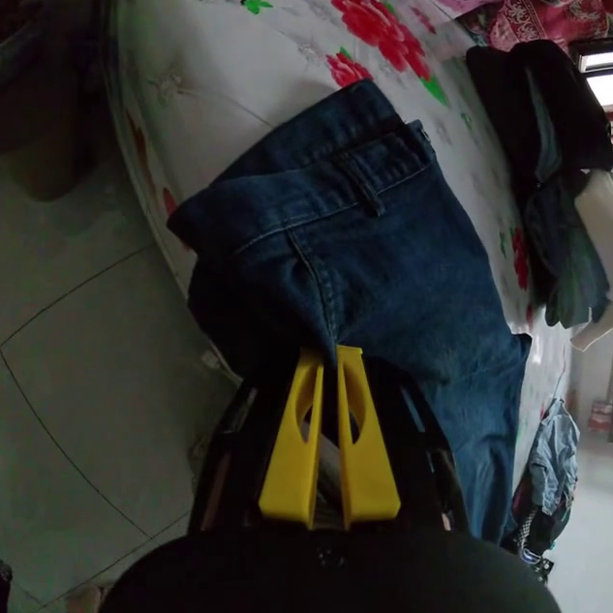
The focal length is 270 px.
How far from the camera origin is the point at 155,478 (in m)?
0.775

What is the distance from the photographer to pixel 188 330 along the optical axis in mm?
884

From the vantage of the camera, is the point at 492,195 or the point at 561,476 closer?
the point at 492,195

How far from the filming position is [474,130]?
0.414 meters

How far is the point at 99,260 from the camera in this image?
0.739 meters

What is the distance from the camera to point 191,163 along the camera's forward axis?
0.192 metres

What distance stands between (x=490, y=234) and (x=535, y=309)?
1.248ft

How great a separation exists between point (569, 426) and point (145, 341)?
65.62 inches

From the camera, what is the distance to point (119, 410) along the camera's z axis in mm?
747

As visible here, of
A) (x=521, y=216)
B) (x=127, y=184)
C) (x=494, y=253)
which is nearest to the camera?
(x=494, y=253)

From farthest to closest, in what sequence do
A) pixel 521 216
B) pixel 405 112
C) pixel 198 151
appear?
pixel 521 216 > pixel 405 112 > pixel 198 151

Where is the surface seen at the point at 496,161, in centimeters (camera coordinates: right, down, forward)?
(40.3, -34.1, 47.0)

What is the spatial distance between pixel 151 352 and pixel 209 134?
824mm

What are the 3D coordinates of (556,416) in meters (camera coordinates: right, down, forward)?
(1.037, 0.423, 0.756)

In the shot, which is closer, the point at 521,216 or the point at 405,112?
the point at 405,112

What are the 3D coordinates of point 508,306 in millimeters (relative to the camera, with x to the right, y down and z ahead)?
(403, -13, 453)

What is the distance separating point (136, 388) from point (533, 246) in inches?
48.75

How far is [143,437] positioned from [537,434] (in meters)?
1.438

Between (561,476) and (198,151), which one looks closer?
(198,151)

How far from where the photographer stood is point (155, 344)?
829 millimetres

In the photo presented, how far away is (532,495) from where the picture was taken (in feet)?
1.875

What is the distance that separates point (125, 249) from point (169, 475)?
0.791 meters

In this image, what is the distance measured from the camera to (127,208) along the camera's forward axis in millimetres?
784
